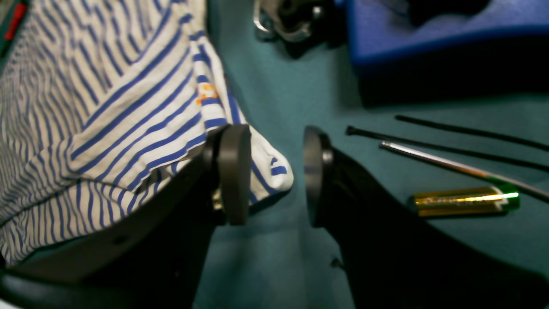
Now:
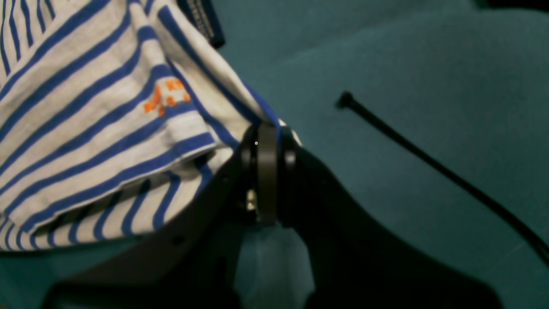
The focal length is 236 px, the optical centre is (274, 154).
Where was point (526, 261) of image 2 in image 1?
out of view
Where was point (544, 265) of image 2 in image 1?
out of view
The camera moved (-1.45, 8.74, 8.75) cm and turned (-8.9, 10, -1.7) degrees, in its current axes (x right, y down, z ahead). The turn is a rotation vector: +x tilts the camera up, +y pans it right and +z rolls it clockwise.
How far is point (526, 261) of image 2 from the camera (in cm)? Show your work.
Match in image 1: out of view, so can't triangulate
Depth by eye ≈ 10.7 cm
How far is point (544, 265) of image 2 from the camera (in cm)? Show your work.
Match in image 1: out of view, so can't triangulate
Depth by eye ≈ 10.6 cm
